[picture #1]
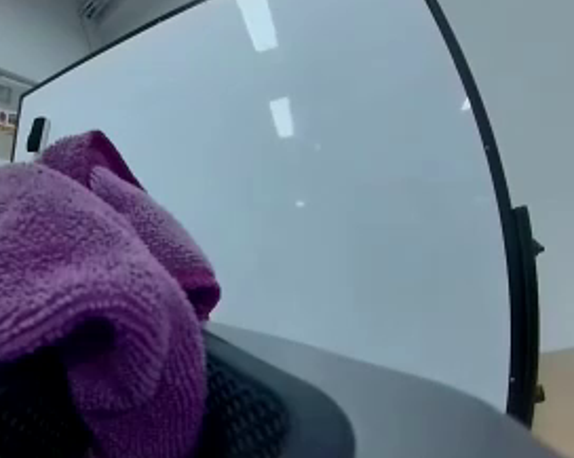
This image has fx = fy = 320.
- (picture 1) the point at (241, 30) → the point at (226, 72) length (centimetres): 10.0
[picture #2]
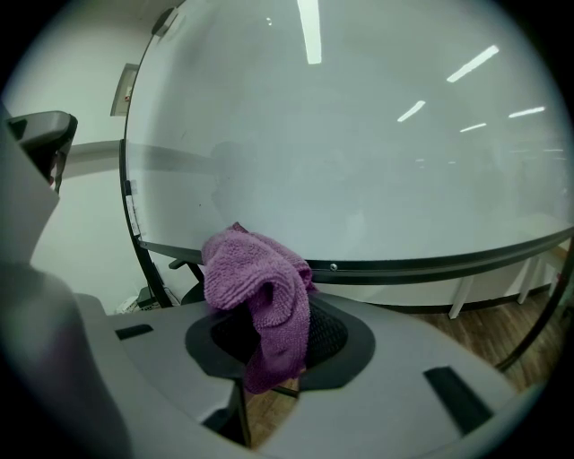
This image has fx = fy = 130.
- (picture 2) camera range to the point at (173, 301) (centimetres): 75.1
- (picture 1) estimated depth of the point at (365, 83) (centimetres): 51.5
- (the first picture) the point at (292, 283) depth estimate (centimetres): 52.1
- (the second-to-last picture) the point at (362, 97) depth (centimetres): 51.6
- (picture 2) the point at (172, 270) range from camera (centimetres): 73.4
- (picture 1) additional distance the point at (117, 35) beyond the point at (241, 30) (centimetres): 110.8
